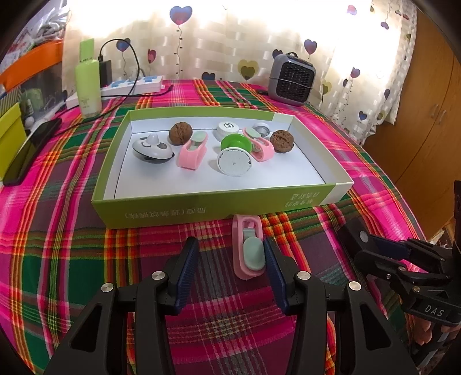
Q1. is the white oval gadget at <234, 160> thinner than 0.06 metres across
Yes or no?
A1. Yes

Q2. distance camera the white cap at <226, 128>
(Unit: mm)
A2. Approximately 205 millimetres

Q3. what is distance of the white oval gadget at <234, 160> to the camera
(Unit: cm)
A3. Approximately 16.3 centimetres

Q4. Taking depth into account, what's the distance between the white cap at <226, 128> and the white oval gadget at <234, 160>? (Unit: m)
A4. Approximately 0.066 metres

